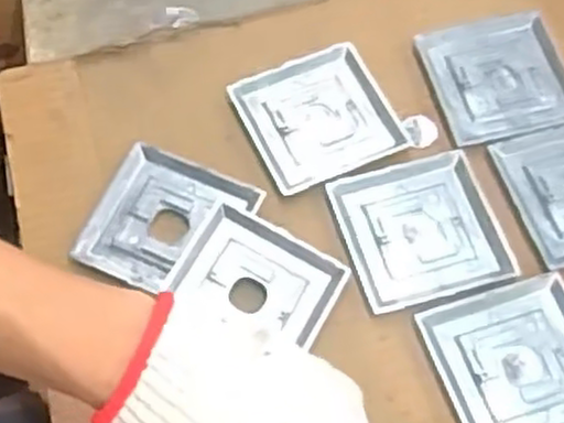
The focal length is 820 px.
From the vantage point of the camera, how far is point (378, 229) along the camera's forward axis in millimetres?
502

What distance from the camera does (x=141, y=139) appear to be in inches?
20.99

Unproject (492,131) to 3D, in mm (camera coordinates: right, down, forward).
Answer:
(133, -50, 537)

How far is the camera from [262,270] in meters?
0.48

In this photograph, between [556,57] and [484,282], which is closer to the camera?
[484,282]

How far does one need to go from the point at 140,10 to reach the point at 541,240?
31.2 cm

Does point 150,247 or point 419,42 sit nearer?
point 150,247

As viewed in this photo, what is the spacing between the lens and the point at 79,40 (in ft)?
1.86

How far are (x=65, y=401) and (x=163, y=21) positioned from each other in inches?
10.92

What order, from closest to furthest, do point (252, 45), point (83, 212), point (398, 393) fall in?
point (398, 393)
point (83, 212)
point (252, 45)

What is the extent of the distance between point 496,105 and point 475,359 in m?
0.18

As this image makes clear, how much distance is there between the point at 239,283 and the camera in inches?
18.75

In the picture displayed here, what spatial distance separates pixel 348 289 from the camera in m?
0.48

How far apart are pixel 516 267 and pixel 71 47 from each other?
328 mm

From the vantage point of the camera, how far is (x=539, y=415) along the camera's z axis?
0.45 metres

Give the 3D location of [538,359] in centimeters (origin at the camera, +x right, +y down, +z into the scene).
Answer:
(14.3, 8.3, 46.3)

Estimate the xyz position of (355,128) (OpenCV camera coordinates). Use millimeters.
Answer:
(47, -53, 538)

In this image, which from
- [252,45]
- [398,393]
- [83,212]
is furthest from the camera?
[252,45]

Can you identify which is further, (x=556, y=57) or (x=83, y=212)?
(x=556, y=57)

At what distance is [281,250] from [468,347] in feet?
0.40

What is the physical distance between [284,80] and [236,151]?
5.9cm

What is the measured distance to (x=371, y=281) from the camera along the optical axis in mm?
484

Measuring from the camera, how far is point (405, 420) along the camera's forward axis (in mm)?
446
